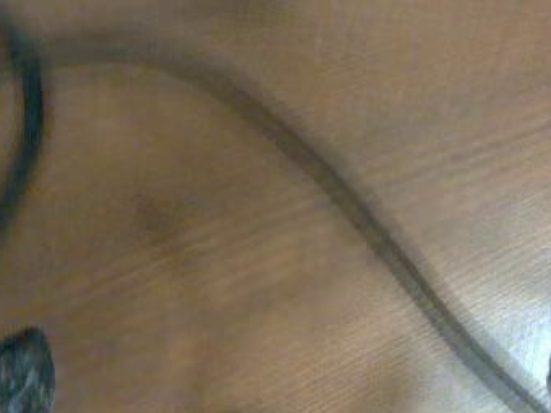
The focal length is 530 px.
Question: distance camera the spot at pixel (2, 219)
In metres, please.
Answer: 0.169 metres

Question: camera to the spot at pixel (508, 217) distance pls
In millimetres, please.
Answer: 197 millimetres

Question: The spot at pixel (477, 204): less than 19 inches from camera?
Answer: yes

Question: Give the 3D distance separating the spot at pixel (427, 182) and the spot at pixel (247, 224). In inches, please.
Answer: 2.7 inches

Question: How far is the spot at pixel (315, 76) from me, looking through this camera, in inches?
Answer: 7.8 inches

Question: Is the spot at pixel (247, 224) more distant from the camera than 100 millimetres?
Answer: yes

